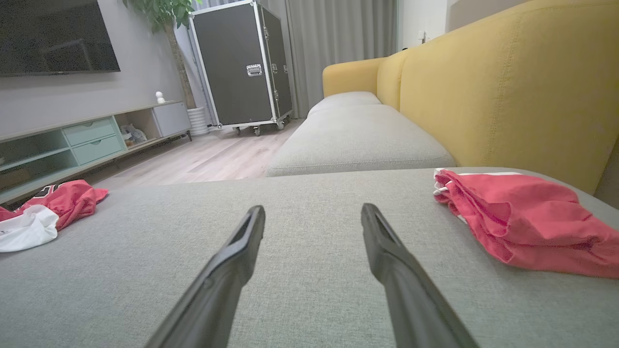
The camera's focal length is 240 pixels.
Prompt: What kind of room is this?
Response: A living room

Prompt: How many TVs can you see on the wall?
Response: There is one TV on the wall.

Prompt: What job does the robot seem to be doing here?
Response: Folding or tidying clothes

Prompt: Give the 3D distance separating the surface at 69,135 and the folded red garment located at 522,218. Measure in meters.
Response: Approx. 2.52 meters

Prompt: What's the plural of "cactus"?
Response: Cacti or cactuses

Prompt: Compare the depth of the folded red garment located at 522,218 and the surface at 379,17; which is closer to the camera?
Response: The folded red garment located at 522,218

